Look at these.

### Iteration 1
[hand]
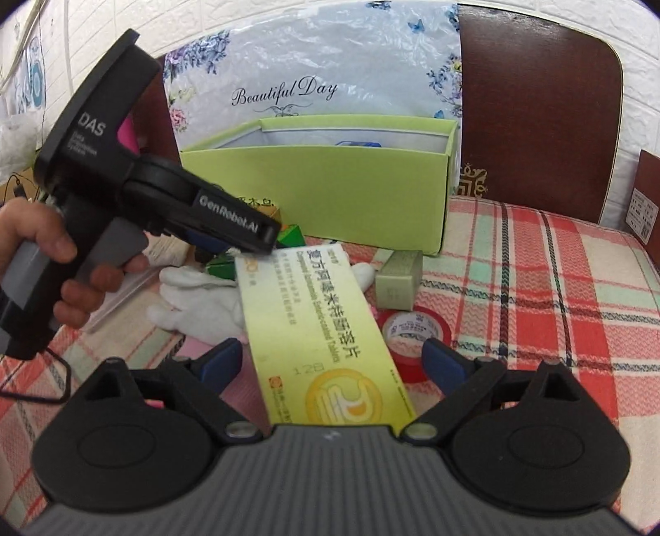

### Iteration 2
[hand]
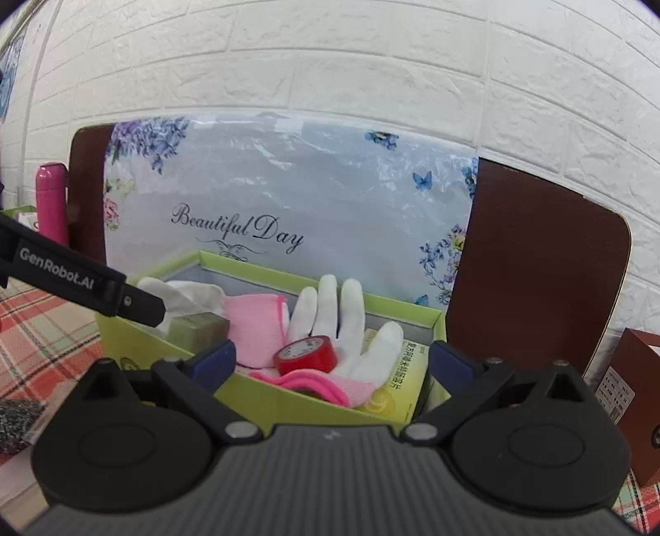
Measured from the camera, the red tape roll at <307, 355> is 8.3 inches away.
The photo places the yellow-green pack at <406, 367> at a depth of 9.2 inches.
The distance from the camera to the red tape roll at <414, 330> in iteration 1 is 6.7 inches.
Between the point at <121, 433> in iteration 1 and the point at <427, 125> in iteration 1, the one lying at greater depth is the point at <427, 125> in iteration 1.
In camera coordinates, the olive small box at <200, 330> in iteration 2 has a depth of 8.2 inches.
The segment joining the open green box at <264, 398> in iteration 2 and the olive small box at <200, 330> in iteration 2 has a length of 3.2 inches.
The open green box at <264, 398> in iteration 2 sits 6.2 inches from the camera.
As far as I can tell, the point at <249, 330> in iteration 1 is 5.4 inches from the camera.
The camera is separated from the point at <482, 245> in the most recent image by 10.3 inches.
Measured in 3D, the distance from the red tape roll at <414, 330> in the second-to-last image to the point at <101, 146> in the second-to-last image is 7.6 inches.
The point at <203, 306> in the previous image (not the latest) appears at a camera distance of 7.3 inches.
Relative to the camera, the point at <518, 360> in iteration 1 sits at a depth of 6.2 inches.
